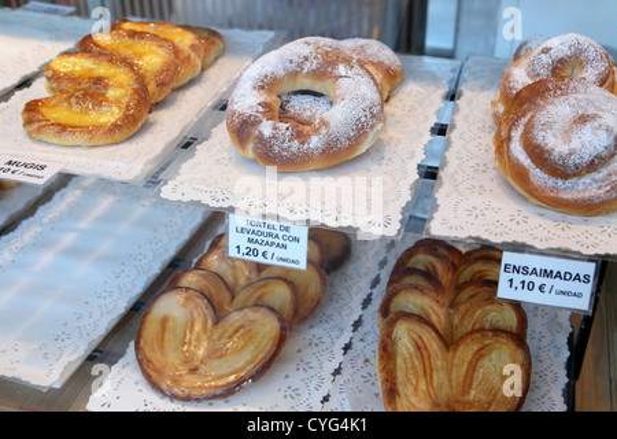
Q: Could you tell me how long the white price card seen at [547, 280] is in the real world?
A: Approximately 3.0 inches
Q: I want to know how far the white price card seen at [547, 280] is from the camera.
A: Approximately 33.3 inches
